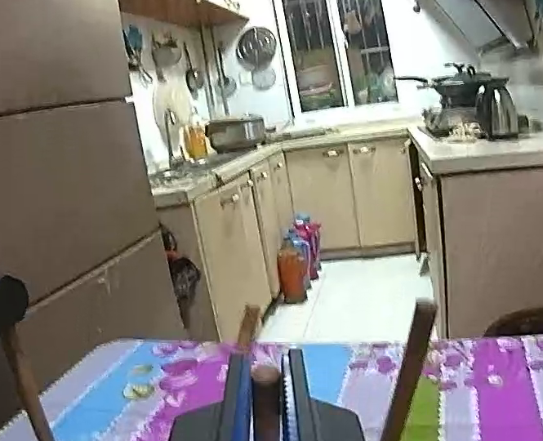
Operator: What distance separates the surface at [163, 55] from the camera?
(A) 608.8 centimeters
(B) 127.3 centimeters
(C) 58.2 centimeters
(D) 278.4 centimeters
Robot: D
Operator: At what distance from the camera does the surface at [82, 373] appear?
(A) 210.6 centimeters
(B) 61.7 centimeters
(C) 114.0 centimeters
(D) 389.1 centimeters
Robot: B
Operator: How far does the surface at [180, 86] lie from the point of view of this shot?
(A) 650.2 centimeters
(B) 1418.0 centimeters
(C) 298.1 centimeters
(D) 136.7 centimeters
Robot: C
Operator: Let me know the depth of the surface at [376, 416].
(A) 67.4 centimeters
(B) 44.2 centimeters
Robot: B
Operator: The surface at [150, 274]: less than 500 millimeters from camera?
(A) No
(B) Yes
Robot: A
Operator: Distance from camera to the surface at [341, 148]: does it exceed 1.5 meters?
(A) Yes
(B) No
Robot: A
